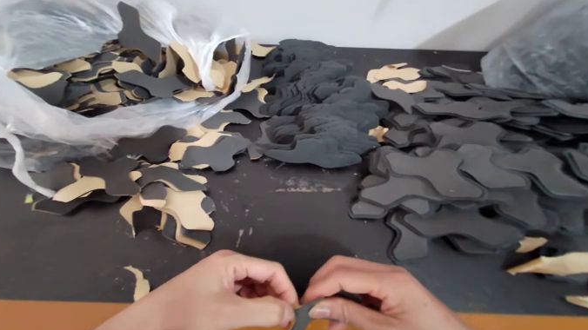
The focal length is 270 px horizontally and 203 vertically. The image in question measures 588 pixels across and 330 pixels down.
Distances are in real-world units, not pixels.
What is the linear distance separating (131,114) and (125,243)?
19.3cm

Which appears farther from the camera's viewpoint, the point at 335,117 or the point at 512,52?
the point at 512,52

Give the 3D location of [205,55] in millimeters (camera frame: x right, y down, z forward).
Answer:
(-107, -176, 314)

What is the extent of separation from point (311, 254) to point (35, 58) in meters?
0.387

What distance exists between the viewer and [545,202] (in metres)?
0.296

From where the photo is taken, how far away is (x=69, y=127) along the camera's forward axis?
0.249 m

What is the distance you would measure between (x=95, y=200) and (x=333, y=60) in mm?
410

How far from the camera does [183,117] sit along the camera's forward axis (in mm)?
363

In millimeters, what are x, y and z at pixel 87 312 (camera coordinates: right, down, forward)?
(-196, 185, 256)

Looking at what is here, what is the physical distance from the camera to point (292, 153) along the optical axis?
1.100ft

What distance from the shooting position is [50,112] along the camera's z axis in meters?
0.236

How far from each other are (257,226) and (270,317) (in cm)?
13.4

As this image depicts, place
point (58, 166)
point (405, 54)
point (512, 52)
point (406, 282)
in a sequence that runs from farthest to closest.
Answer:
point (405, 54) → point (512, 52) → point (58, 166) → point (406, 282)

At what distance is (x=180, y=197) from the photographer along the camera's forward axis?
29.6cm

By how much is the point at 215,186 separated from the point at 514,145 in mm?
348

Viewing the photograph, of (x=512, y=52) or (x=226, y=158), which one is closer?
(x=226, y=158)

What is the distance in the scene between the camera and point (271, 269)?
0.227 meters

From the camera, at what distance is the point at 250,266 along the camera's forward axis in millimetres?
224

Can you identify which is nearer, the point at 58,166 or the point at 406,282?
the point at 406,282

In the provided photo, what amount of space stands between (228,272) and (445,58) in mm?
605

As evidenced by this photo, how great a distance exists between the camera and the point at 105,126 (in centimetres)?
27.7

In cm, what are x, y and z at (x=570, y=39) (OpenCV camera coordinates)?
(34.3, -20.9, 36.0)

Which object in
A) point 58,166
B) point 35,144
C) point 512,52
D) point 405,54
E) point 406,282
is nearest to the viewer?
point 406,282
